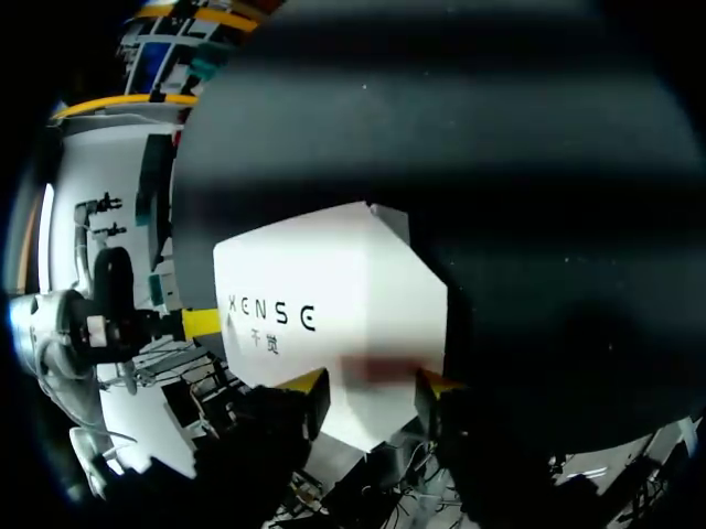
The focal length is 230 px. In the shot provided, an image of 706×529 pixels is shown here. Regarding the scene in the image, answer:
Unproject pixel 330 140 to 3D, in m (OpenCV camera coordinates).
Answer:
(-0.030, -0.110, 0.153)

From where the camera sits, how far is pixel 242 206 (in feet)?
0.767

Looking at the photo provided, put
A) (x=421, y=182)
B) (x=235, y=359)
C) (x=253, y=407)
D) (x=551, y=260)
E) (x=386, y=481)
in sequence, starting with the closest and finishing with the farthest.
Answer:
(x=253, y=407), (x=551, y=260), (x=421, y=182), (x=235, y=359), (x=386, y=481)

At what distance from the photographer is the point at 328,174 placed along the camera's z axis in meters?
0.160

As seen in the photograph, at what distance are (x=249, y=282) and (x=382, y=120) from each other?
0.155 metres

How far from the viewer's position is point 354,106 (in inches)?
5.37

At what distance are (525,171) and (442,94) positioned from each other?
0.070m

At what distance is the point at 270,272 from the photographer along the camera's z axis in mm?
148

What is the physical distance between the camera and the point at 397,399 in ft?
0.388

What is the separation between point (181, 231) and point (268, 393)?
0.578 metres

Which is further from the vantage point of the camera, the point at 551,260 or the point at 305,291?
the point at 305,291

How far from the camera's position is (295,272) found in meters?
0.133

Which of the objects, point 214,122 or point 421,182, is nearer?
point 421,182

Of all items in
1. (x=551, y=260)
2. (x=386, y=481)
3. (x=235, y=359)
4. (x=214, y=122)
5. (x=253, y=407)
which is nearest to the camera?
(x=253, y=407)

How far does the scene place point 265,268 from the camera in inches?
5.94

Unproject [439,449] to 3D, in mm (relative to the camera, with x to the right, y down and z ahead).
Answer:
(26, 61, 65)

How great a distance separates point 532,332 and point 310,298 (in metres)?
0.129

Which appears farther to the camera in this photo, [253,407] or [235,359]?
[235,359]

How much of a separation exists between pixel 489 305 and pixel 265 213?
0.212m

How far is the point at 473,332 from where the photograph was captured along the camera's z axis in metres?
0.124

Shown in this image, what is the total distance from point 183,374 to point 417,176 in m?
2.237

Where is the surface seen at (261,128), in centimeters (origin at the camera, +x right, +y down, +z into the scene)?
(-12.1, -17.4, 19.7)

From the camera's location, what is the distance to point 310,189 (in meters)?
0.172
